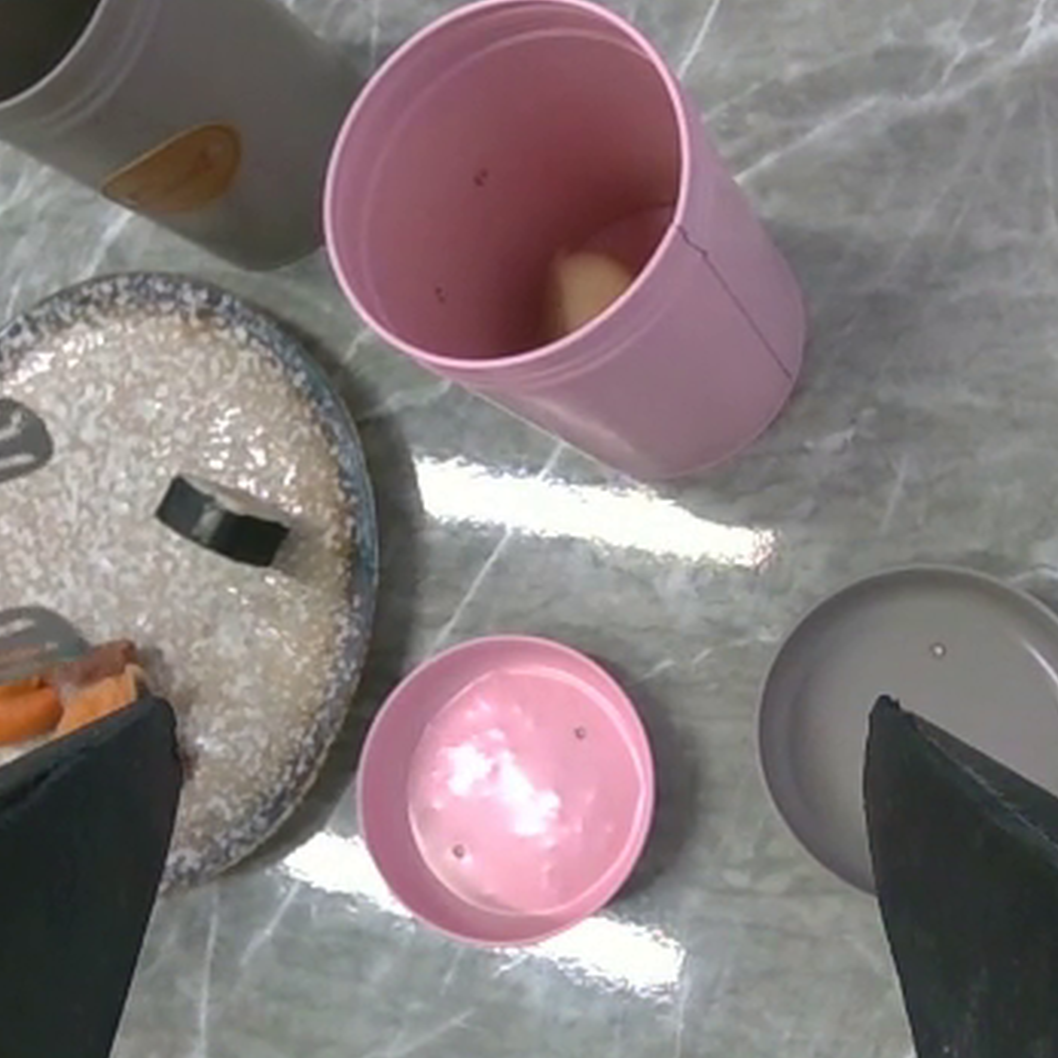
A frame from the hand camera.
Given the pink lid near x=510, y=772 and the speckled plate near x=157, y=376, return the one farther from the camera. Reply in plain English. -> The speckled plate lies farther out.
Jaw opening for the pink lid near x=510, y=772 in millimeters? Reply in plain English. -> 108 mm wide.
